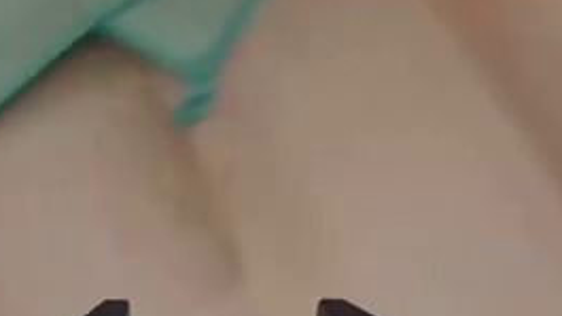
point (181, 117) observed depth: 29.1 centimeters.
lens-to-point (18, 51) distance: 30.3 centimeters.
lens-to-point (113, 28) distance: 29.7 centimeters.
Euclidean distance point (410, 278) to point (181, 117): 11.3 centimeters.
range to point (410, 278): 24.9 centimeters.
